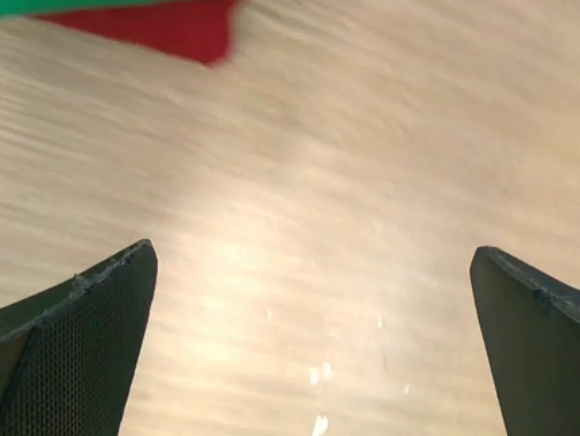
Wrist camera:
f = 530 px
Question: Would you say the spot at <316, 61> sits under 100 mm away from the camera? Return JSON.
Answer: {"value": false}

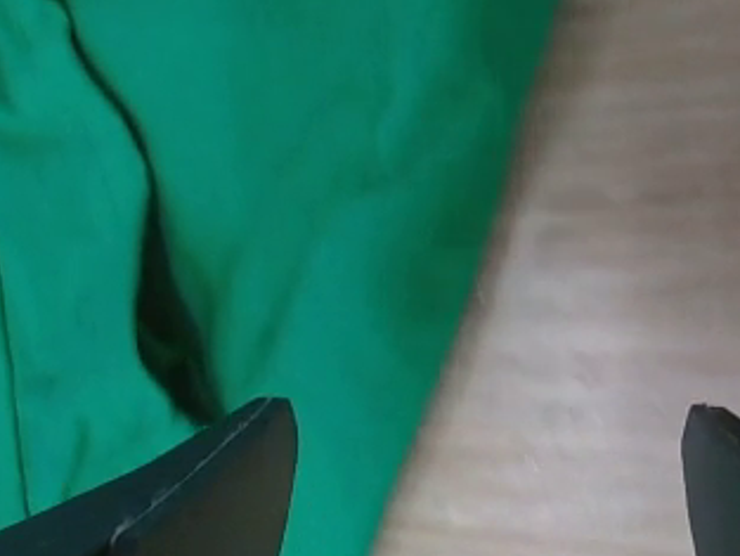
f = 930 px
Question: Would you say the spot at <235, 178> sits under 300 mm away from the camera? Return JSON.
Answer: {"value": true}

